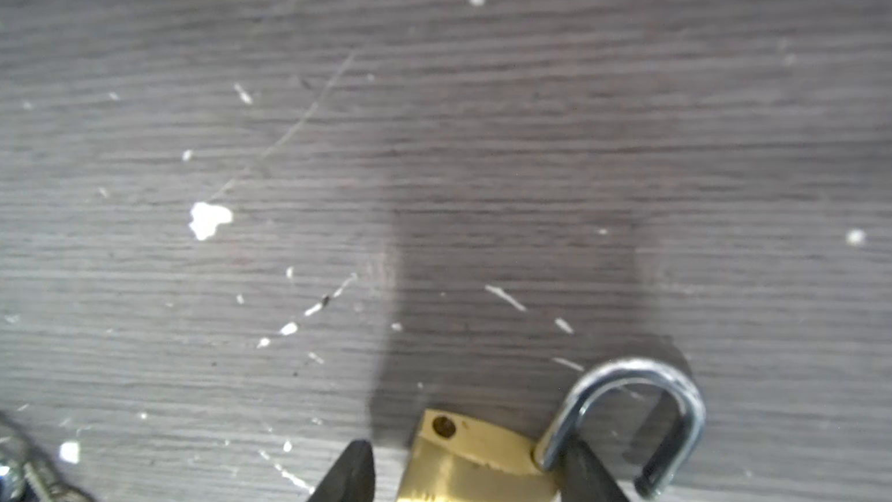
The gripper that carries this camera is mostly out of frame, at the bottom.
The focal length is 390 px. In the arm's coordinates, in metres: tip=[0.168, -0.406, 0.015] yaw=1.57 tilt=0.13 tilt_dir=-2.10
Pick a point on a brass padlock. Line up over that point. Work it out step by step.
Brass padlock: pixel (468, 482)
Where the gripper would land: (459, 467)
Offset right in the picture ≈ 0.002 m
Offset up in the picture ≈ 0.005 m (as if seen from straight overhead; perspective puts the point's pixel below the landing spot)
Picture right, in the arm's axes = (cos(yaw), sin(yaw)) = (cos(1.57), sin(1.57)) = (0.001, 1.000)
Picture up, in the arm's axes = (-sin(yaw), cos(yaw)) = (-1.000, 0.001)
Move = offset right × picture right + offset up × picture up = 0.002 × (0.001, 1.000) + 0.005 × (-1.000, 0.001) = (-0.005, 0.002) m
New position = tip + move = (0.168, -0.406) + (-0.005, 0.002) = (0.163, -0.404) m
Distance to move = √((-0.005)² + 0.002²) = 0.005 m
Lined up already (within 0.02 m)? 0.005 < 0.02, so yes
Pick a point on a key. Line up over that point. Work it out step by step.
Key: pixel (48, 498)
Where the gripper would land: (459, 467)
Offset right in the picture ≈ -0.136 m
Offset up in the picture ≈ -0.037 m
Picture right, in the arm's axes = (cos(yaw), sin(yaw)) = (cos(1.57), sin(1.57)) = (0.001, 1.000)
Picture up, in the arm's axes = (-sin(yaw), cos(yaw)) = (-1.000, 0.001)
Move = offset right × picture right + offset up × picture up = -0.136 × (0.001, 1.000) + (-0.037) × (-1.000, 0.001) = (0.037, -0.136) m
New position = tip + move = (0.168, -0.406) + (0.037, -0.136) = (0.205, -0.542) m
Distance to move = √(0.037² + (-0.136)²) = 0.141 m
Lined up already (within 0.02 m)? 0.141 ≥ 0.02, so no
